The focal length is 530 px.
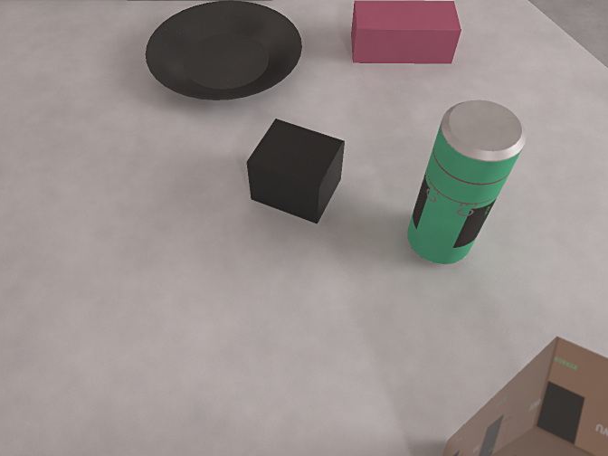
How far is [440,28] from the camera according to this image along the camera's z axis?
537 millimetres

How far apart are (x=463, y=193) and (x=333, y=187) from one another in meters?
0.137

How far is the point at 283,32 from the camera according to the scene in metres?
0.575

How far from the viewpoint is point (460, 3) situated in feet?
2.081

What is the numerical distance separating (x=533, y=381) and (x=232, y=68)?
17.75 inches

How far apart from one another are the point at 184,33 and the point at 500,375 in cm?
46.7

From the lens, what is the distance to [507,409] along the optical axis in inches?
9.15

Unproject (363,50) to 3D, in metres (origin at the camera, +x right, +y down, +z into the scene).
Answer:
(0.063, -0.188, 0.557)

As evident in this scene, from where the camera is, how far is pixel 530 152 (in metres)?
0.501

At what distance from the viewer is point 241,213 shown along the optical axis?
45.8 cm

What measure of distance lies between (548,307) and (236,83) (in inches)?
14.22

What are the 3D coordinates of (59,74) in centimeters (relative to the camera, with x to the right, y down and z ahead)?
(-26.3, -16.5, 55.8)

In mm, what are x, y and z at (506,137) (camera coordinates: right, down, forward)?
(125, -56, 328)

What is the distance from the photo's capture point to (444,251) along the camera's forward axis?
41.0 cm

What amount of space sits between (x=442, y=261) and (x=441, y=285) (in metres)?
0.019

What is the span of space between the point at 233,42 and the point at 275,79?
93mm

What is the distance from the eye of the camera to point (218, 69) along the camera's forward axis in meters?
0.558

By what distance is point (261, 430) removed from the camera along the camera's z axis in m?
0.357
